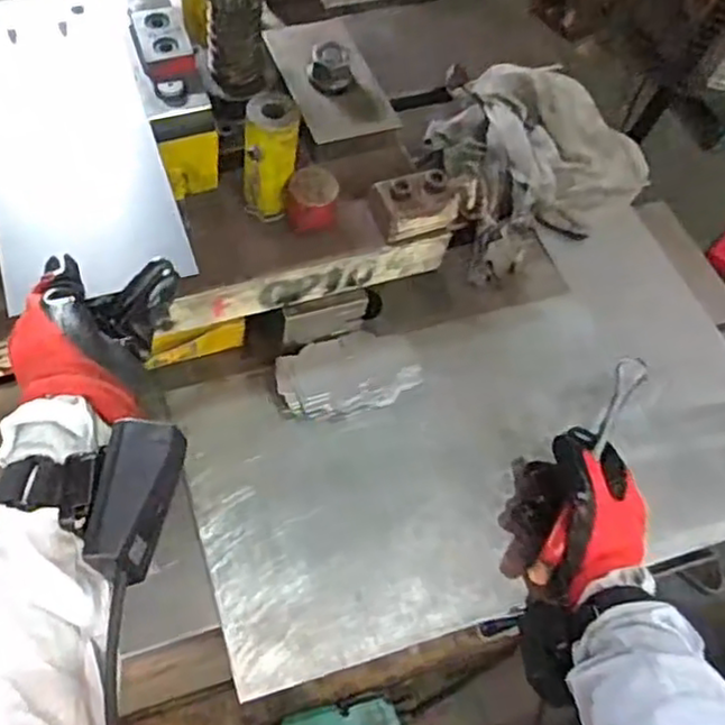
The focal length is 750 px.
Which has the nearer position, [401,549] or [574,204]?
[401,549]

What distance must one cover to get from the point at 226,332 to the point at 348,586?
0.780ft

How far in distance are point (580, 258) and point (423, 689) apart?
91.9 centimetres

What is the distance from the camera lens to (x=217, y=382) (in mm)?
690

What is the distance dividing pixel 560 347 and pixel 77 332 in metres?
0.50

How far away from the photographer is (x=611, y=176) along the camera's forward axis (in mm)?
852

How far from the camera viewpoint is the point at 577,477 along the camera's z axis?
601 mm

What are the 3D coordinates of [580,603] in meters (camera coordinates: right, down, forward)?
(0.152, 0.170, 0.570)

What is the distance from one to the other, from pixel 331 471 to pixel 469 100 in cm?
49.1

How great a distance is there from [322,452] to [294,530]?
0.07 metres

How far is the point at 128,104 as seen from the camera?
534 millimetres

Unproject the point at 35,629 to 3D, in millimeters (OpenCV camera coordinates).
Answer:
(-136, 110, 303)

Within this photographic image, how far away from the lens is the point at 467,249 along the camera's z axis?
2.599 feet

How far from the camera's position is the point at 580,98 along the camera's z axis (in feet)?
2.81

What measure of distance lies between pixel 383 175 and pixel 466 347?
0.605ft

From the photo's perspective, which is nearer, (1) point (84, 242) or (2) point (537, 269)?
(1) point (84, 242)

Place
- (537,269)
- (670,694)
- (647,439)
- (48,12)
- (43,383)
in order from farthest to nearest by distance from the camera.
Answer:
(537,269) → (647,439) → (48,12) → (670,694) → (43,383)

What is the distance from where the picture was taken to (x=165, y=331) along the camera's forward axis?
593mm

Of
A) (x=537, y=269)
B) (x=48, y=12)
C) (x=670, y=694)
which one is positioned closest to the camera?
(x=670, y=694)

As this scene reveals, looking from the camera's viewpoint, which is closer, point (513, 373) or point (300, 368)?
point (300, 368)

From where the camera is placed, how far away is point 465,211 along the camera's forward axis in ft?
2.09

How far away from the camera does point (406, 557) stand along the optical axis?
63.4 cm

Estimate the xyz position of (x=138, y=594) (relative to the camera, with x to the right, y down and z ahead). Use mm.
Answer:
(-182, 185, 596)
